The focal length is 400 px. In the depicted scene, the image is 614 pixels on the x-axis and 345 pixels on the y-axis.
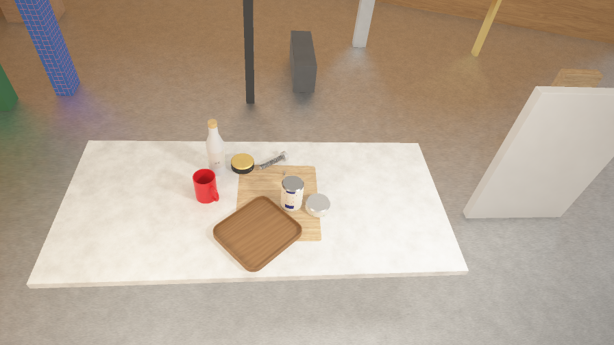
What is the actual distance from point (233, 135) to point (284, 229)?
1.467 m

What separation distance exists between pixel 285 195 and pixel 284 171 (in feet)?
0.628

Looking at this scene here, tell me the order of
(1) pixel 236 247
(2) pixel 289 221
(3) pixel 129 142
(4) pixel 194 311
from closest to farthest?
(1) pixel 236 247
(2) pixel 289 221
(3) pixel 129 142
(4) pixel 194 311

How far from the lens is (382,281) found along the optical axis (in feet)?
6.598

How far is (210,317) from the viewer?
181.6 cm

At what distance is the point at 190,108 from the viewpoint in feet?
9.253

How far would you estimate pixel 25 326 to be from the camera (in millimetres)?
1721

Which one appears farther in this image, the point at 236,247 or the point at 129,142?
the point at 129,142

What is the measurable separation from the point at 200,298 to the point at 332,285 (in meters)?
0.630

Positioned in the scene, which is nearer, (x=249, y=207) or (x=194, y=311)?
(x=249, y=207)

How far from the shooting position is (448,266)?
1287 mm

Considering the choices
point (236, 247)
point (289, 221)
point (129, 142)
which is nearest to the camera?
point (236, 247)

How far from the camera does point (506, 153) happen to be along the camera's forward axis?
1.958 metres

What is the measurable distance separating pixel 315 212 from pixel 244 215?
0.237 meters

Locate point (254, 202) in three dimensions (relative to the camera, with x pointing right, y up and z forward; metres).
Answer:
(-0.182, -0.103, 1.396)

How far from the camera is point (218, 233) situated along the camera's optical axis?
1297 millimetres

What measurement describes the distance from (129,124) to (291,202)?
177.2cm

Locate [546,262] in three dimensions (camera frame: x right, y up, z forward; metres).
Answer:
(1.291, -0.486, 2.173)

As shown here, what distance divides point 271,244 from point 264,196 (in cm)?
20.3

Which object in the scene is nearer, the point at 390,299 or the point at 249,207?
the point at 249,207

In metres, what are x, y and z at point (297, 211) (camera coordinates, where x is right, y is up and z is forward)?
(-0.034, -0.133, 1.389)

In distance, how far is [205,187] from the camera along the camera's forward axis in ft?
4.330

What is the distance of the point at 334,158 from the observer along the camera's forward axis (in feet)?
5.204
